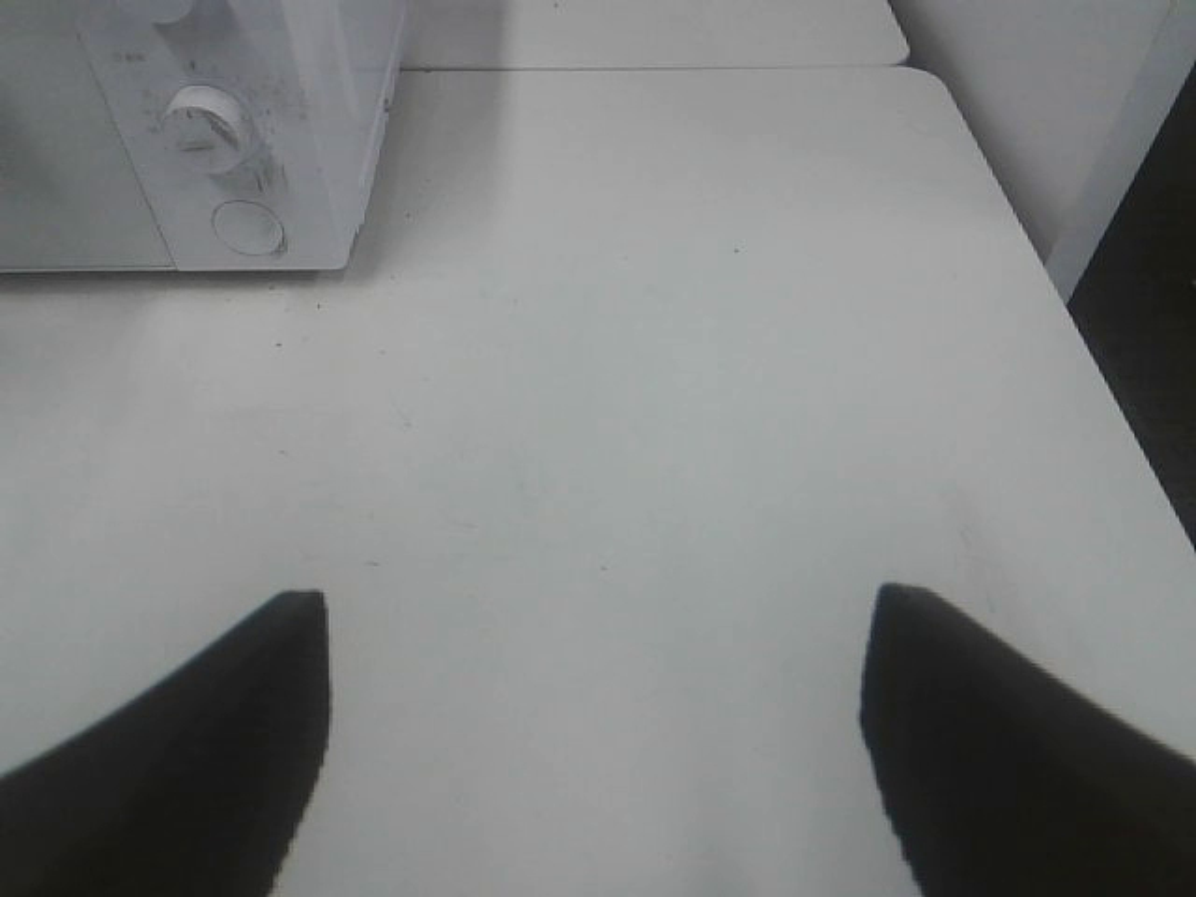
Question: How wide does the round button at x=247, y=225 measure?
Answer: 3.5 centimeters

